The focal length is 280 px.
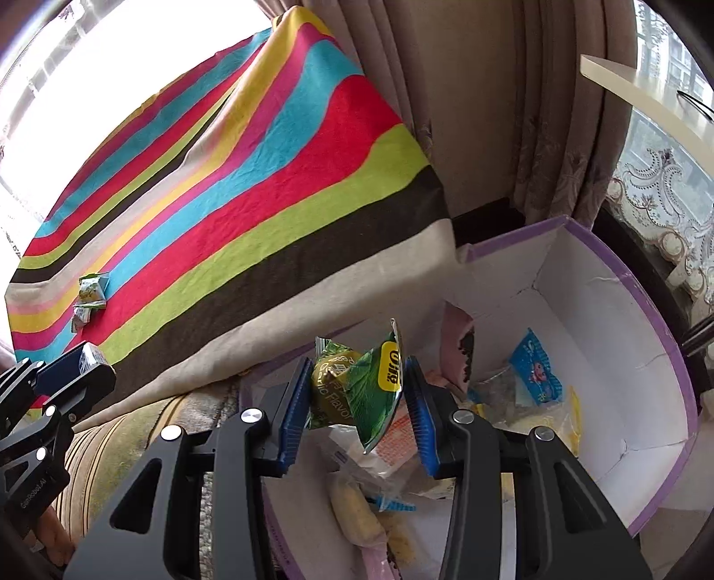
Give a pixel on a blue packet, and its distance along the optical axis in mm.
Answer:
(535, 365), 199 mm

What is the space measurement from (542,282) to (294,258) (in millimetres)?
255

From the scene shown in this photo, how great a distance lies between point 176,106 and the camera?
389mm

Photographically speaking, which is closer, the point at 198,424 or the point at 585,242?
the point at 198,424

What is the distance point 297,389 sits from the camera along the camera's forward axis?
0.310 feet

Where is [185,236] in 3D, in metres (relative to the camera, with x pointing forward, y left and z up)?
(0.251, 0.187, 0.065)

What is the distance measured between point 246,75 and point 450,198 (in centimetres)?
64.1

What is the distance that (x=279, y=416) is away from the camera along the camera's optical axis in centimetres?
8.0

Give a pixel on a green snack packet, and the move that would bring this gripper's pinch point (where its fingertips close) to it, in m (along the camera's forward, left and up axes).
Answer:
(357,388), offset (-0.026, 0.002, 0.001)

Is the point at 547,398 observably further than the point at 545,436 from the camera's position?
Yes

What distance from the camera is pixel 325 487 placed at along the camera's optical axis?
21.1cm

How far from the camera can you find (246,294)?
7.30 inches

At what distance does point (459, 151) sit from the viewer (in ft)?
1.991

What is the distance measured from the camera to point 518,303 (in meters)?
0.268

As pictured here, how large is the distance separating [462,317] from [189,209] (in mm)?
323

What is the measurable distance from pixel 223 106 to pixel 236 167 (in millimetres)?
157

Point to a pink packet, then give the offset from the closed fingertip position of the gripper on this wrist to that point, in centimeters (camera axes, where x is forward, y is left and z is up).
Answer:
[457,343], offset (7.5, -7.6, 0.0)

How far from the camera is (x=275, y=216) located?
21.8 cm

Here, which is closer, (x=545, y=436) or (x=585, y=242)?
(x=545, y=436)

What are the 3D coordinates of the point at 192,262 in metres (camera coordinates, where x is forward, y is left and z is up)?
(0.224, 0.156, 0.033)
